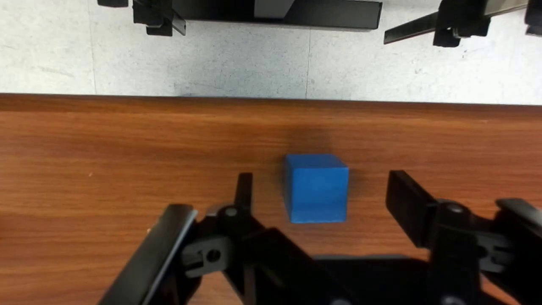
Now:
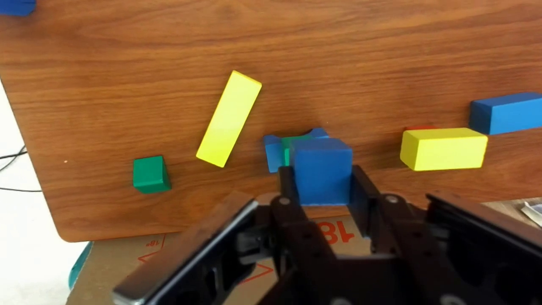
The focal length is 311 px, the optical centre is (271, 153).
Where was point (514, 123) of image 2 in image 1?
out of view
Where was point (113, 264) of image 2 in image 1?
out of view
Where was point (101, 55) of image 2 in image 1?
out of view
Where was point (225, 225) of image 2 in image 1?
on the gripper
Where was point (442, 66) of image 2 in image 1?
out of view
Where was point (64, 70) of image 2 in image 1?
out of view
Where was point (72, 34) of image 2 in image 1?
out of view
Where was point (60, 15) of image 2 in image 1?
out of view
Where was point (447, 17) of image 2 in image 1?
out of view
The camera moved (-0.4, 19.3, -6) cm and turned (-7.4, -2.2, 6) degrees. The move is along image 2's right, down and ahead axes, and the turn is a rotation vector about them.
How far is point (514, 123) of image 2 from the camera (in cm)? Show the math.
In image 1: out of view, so can't triangulate
Estimated depth ~ 28.9 cm
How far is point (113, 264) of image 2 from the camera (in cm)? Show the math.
In image 1: out of view, so can't triangulate
Estimated depth ~ 33.7 cm
